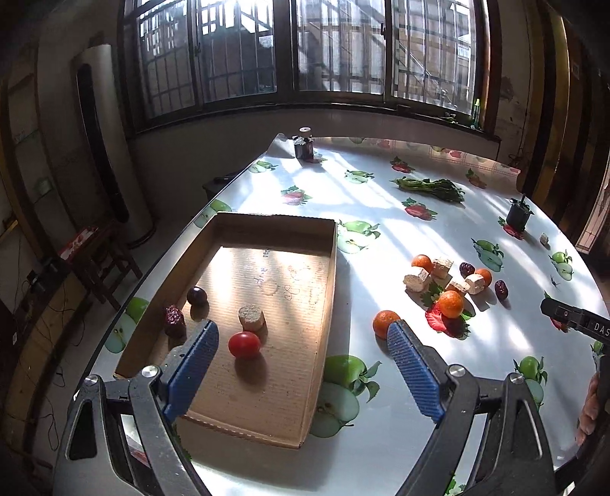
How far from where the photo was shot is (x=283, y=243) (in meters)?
0.36

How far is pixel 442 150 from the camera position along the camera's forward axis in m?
0.60

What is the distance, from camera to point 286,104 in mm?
1151

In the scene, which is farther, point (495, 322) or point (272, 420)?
point (495, 322)

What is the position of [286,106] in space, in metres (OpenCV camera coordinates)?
(-0.099, -0.871, 1.155)

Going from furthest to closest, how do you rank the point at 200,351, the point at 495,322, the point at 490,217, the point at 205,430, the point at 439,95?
the point at 439,95 → the point at 490,217 → the point at 495,322 → the point at 205,430 → the point at 200,351

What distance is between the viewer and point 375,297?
28.7 centimetres

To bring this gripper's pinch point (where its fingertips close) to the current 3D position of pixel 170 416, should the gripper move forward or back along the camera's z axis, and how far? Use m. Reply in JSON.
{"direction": "back", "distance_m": 0.077}

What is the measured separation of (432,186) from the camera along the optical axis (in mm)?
487

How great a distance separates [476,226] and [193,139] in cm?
167.9

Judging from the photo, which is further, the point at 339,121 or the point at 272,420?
the point at 339,121

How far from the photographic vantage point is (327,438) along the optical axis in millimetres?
165

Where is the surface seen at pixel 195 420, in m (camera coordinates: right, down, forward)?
(-0.089, 0.134, 0.142)

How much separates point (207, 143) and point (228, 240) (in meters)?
1.36

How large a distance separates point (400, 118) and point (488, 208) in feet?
2.91

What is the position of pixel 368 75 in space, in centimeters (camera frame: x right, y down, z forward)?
(38.8, -108.5, 105.3)

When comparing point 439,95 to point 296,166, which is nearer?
point 296,166

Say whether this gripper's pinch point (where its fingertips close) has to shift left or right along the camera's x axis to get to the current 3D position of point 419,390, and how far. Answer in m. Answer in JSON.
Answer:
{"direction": "right", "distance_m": 0.044}

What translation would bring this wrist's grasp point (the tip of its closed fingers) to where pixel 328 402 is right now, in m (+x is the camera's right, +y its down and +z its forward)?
(0.024, 0.105, 0.062)

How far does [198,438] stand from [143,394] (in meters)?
0.17

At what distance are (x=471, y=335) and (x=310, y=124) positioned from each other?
131.7 cm

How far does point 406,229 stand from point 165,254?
41.1 centimetres

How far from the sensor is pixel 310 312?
0.888 feet

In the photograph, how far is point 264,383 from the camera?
8.11 inches

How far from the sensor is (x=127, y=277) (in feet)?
4.37

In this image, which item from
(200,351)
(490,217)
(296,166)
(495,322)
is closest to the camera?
(200,351)

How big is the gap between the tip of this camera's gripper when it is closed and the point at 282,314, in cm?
14.4
